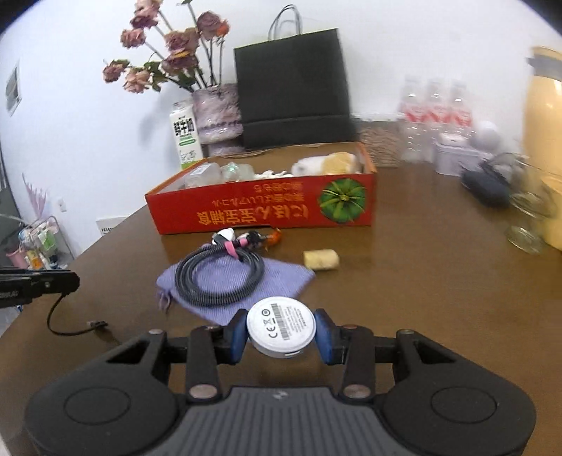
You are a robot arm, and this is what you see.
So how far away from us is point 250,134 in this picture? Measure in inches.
22.5 inches

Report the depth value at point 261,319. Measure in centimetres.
12.5 centimetres

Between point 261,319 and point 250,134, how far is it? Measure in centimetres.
54.7 centimetres

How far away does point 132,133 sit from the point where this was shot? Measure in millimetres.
782 millimetres

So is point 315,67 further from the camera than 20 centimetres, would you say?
yes

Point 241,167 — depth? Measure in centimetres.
47.2 centimetres

